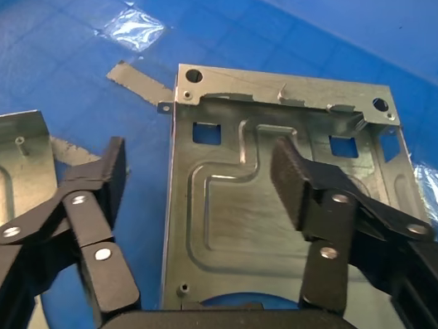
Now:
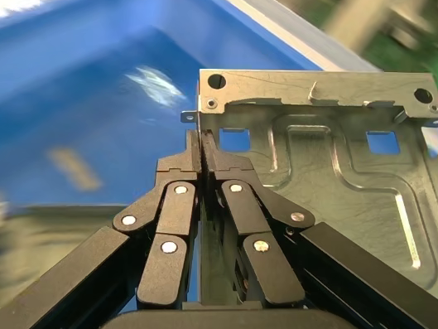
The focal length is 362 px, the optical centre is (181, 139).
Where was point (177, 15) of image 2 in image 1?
out of view
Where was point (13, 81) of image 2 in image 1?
out of view
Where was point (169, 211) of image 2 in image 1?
on the gripper
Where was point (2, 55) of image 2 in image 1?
out of view
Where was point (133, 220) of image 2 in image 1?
on the gripper
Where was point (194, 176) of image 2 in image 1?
on the gripper
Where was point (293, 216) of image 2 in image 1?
on the gripper
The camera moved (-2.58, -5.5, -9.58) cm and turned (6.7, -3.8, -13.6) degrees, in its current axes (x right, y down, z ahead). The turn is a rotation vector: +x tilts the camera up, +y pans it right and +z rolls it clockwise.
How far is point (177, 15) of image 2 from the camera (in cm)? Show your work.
In image 1: out of view, so can't triangulate
Estimated depth: about 39.7 cm
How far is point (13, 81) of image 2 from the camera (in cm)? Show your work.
In image 1: out of view, so can't triangulate
Estimated depth: about 32.0 cm
